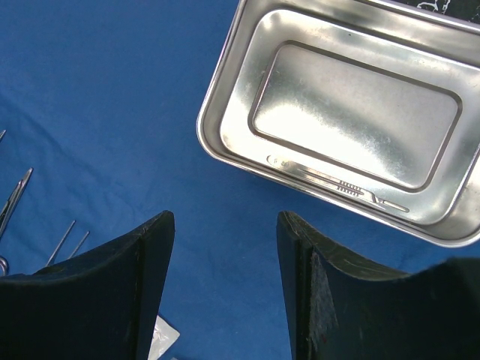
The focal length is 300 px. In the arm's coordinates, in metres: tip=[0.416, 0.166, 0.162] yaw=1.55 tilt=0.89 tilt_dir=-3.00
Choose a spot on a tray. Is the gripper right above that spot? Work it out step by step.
Tray: pixel (343, 100)
Where the gripper would land: (255, 199)
Gap right in the picture: about 0.080 m
Gap up in the picture: about 0.092 m
Picture right, in the arm's axes = (cos(yaw), sin(yaw)) = (cos(1.55), sin(1.55)) = (0.021, 1.000)
Picture up, in the arm's axes = (-sin(yaw), cos(yaw)) = (-1.000, 0.021)
Move = gap right * picture right + gap up * picture up = 0.080 * (0.021, 1.000) + 0.092 * (-1.000, 0.021) = (-0.090, 0.082) m
Target = tip + move = (0.416, 0.166) + (-0.090, 0.082) = (0.326, 0.248) m
Distance to move = sqrt((-0.090)^2 + 0.082^2) = 0.122 m
Lined up (within 0.02 m)? 0.122 >= 0.02, so no
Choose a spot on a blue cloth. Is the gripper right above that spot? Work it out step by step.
Blue cloth: pixel (106, 79)
Where the gripper would land: (255, 199)
Gap right in the picture: about -0.157 m
Gap up in the picture: about 0.124 m
Picture right, in the arm's axes = (cos(yaw), sin(yaw)) = (cos(1.55), sin(1.55)) = (0.021, 1.000)
Picture up, in the arm's axes = (-sin(yaw), cos(yaw)) = (-1.000, 0.021)
Move = gap right * picture right + gap up * picture up = -0.157 * (0.021, 1.000) + 0.124 * (-1.000, 0.021) = (-0.127, -0.154) m
Target = tip + move = (0.416, 0.166) + (-0.127, -0.154) = (0.289, 0.012) m
Distance to move = sqrt((-0.127)^2 + (-0.154)^2) = 0.200 m
Lined up (within 0.02 m)? 0.200 >= 0.02, so no
